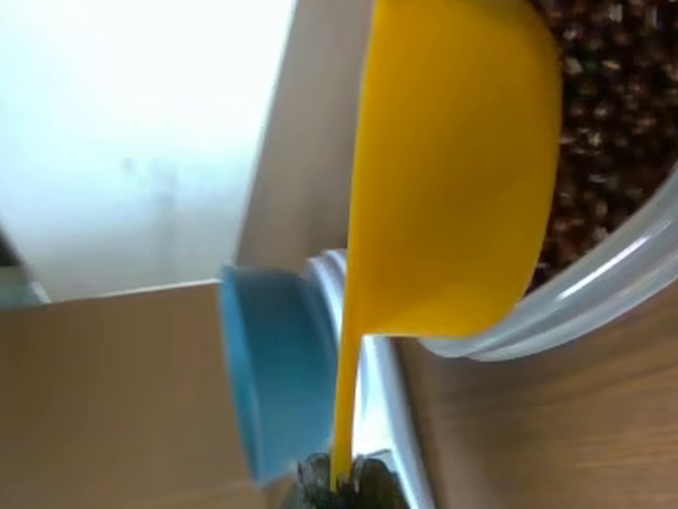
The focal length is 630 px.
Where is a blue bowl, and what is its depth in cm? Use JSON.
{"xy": [274, 313], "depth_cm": 42.9}
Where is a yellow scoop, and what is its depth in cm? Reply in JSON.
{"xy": [461, 101], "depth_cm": 9.8}
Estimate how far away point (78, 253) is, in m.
1.069
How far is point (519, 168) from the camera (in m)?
0.099
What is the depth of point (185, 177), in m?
0.894
